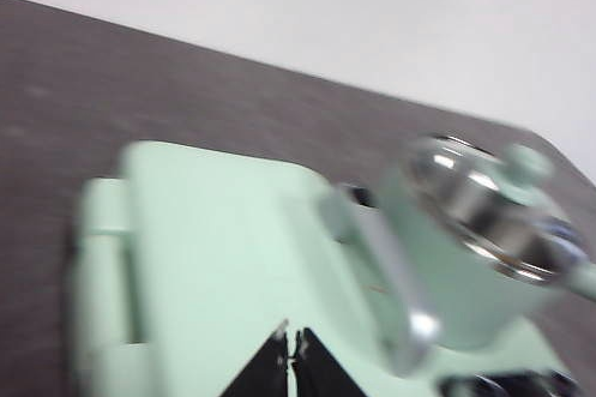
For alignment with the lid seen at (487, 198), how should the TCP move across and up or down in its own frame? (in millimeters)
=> 138 mm to the right, 53 mm down
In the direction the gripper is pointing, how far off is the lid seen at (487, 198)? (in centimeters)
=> 26 cm
